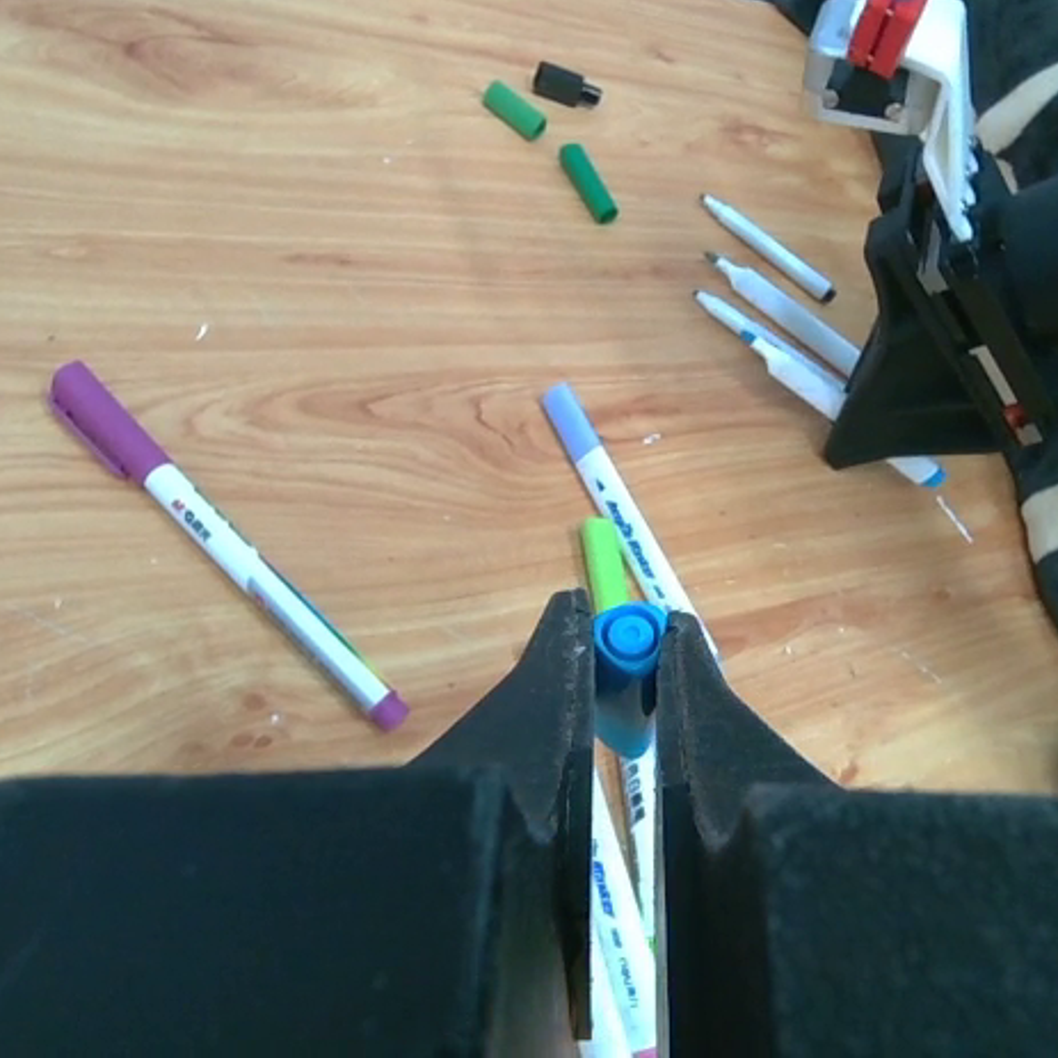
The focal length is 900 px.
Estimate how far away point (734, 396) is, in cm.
39.2
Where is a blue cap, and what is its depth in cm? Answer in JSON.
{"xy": [629, 629], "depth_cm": 13.1}
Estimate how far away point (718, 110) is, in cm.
51.6
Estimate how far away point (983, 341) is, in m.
0.299
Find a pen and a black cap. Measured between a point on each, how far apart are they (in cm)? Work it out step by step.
Pen: pixel (85, 405), depth ≈ 25.3 cm
Black cap: pixel (558, 85), depth ≈ 44.3 cm
Gap across the image ≈ 21.9 cm
Depth gap = 44.3 − 25.3 = 19.0 cm
Straight-line distance = √(gap across the image² + depth gap²) = √(21.9² + 19.0²) = 29.0 cm
